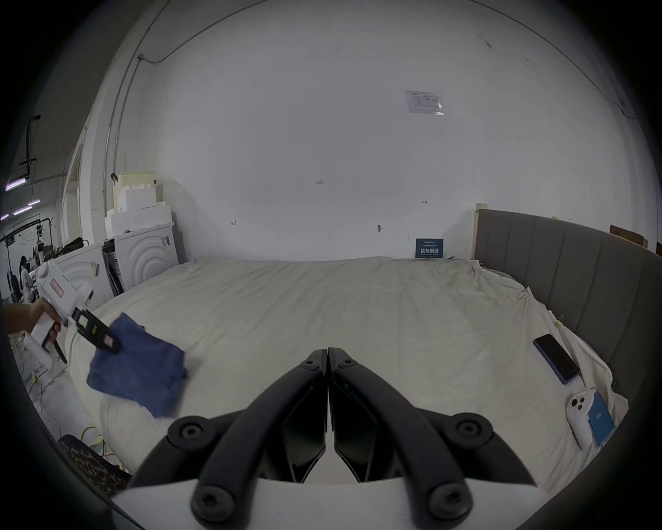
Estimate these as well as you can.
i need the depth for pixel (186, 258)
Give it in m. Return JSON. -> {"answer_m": 1.454}
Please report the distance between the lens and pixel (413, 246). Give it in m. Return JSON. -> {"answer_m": 1.097}
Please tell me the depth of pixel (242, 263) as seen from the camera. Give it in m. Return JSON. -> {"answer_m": 1.183}
